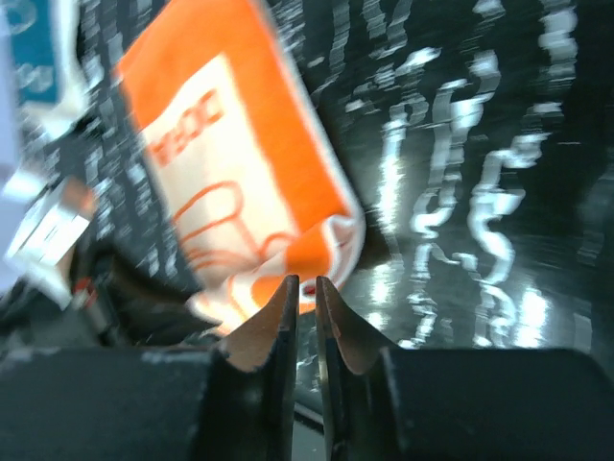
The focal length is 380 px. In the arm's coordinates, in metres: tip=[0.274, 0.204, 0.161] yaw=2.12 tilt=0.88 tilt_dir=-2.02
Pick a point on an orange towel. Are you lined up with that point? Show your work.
Orange towel: pixel (263, 206)
Going straight down, the gripper lands at: (419, 232)
Offset right in the picture ≈ -0.129 m
Offset up in the picture ≈ 0.015 m
Picture right, in the arm's axes = (cos(yaw), sin(yaw)) = (cos(2.12), sin(2.12)) = (-0.522, 0.853)
Picture up, in the arm's axes = (-sin(yaw), cos(yaw)) = (-0.853, -0.522)
Move = offset right × picture right + offset up × picture up = -0.129 × (-0.522, 0.853) + 0.015 × (-0.853, -0.522) = (0.055, -0.118) m
New position = tip + move = (0.274, 0.204) + (0.055, -0.118) = (0.329, 0.086) m
Distance to move = √(0.055² + (-0.118)²) = 0.130 m
Lined up (within 0.02 m)? 0.130 ≥ 0.02, so no
